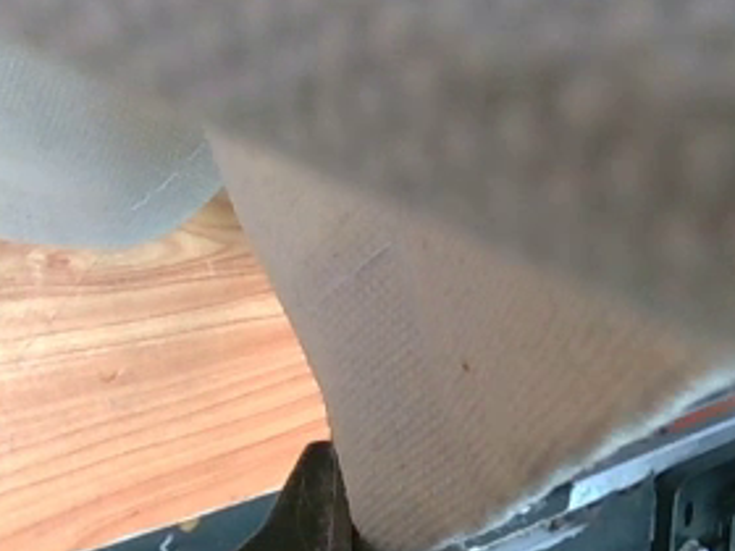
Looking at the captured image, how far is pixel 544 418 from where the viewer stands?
106 mm

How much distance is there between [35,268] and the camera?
0.765ft

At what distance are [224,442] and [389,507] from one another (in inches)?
6.57

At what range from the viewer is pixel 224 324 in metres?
0.267

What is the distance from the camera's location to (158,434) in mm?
259

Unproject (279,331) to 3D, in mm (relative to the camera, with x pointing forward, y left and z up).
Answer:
(278, 24, -16)

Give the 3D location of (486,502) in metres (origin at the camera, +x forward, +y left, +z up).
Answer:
(0.110, -0.013, -0.025)

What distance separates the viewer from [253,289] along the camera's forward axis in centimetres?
27.0

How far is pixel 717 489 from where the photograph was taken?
42.0 cm

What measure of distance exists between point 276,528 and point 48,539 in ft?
0.509

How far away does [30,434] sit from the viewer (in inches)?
9.39

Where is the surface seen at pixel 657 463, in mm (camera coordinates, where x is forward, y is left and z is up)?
(404, -116, -75)

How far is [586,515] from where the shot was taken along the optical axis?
381 millimetres

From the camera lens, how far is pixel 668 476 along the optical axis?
40.4cm
